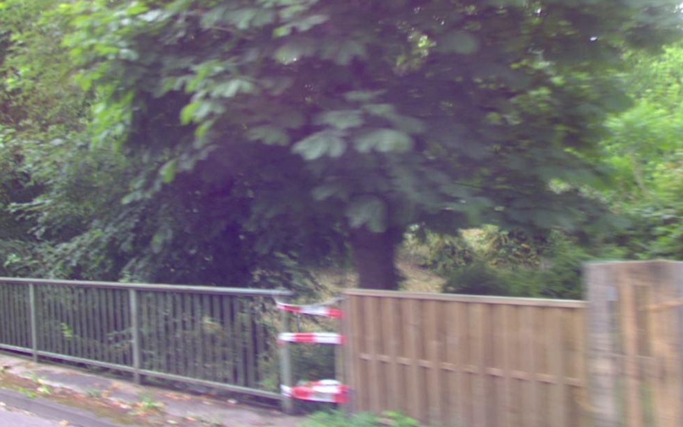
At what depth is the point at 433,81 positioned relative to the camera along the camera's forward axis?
5.62 metres

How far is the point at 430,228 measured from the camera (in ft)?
18.7

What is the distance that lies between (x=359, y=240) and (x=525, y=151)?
186 centimetres

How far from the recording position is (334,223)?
6.43 m

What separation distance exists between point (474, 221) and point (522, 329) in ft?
3.30

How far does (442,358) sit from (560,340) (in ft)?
41.0

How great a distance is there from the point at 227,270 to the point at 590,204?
13.9 feet

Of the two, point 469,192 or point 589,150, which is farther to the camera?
point 589,150

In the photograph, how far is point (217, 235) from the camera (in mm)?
7228

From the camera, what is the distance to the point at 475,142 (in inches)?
215

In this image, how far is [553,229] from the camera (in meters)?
5.82

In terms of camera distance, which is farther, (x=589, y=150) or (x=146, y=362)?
(x=146, y=362)

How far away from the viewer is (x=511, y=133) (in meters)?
5.74

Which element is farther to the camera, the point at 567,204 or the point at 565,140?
the point at 565,140

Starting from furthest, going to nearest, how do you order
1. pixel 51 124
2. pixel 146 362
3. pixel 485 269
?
1. pixel 146 362
2. pixel 51 124
3. pixel 485 269

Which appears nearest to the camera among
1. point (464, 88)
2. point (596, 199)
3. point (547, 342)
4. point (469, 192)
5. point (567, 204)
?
point (547, 342)

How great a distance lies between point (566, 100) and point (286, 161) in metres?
2.51

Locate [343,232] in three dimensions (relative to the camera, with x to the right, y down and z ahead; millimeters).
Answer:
(15, 171, 6480)

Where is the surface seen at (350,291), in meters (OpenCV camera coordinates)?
(0.07, 0.67, 6.07)

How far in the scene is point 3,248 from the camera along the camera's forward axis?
1455cm

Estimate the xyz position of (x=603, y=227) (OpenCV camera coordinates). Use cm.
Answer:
(229, 12, 632)

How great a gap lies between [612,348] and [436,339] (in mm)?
1131

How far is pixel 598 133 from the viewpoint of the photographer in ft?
20.5
